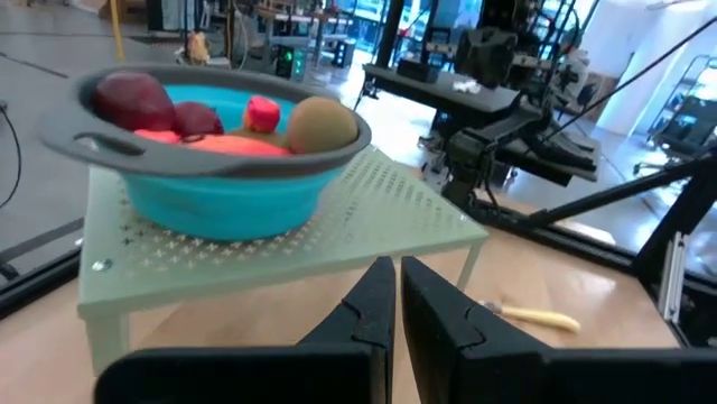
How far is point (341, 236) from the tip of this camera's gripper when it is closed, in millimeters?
178

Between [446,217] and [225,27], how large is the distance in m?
5.281

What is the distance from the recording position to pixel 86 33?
15.408ft

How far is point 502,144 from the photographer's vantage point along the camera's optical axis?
2.352 feet

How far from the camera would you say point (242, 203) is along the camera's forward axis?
0.209 m

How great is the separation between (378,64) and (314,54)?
459.7 centimetres

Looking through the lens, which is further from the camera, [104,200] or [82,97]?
[104,200]

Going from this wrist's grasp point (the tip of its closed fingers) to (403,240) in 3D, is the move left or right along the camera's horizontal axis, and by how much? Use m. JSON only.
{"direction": "right", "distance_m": 0.025}

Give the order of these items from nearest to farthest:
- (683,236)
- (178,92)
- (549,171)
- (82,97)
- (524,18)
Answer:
(82,97), (178,92), (524,18), (683,236), (549,171)

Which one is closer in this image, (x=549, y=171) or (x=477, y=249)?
(x=477, y=249)

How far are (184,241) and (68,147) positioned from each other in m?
0.098

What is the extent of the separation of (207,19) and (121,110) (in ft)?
18.136

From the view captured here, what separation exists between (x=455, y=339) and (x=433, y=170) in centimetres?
80.6

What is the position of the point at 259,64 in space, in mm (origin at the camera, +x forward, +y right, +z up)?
(5008, -1414, 1954)

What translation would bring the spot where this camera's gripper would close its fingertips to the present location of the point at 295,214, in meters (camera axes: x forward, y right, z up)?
(0.141, -0.056, 0.013)

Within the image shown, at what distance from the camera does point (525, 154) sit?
3.372 ft

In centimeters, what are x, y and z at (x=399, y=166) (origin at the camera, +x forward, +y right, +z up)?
(44.5, 4.7, 4.8)

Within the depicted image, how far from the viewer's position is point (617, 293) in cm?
60.0

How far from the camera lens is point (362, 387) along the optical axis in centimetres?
3.6

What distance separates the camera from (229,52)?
4.784 m

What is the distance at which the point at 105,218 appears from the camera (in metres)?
0.240

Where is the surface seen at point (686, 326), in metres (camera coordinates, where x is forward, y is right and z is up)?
(0.659, 0.596, -0.220)

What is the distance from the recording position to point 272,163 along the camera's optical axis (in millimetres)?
188

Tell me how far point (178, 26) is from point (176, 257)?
6.055 meters

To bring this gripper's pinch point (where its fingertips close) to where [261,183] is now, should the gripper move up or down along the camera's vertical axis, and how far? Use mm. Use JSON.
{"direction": "up", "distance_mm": 31}

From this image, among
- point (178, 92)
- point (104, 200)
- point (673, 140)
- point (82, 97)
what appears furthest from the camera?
point (673, 140)

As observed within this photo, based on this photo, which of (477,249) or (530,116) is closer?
(477,249)
